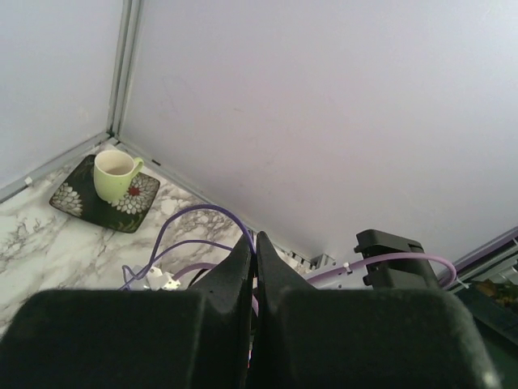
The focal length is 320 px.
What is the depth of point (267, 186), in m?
0.886
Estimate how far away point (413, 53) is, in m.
0.588
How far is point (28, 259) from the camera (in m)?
0.604
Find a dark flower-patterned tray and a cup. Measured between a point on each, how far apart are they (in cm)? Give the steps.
Dark flower-patterned tray: pixel (76, 198), depth ≈ 72.1 cm
Cup: pixel (116, 168), depth ≈ 73.6 cm
Difference in the image plane ≈ 11.0 cm
Depth difference = 73.6 - 72.1 = 1.5 cm
Total distance = sqrt(difference in the image plane^2 + depth difference^2) = sqrt(11.0^2 + 1.5^2) = 11.1 cm
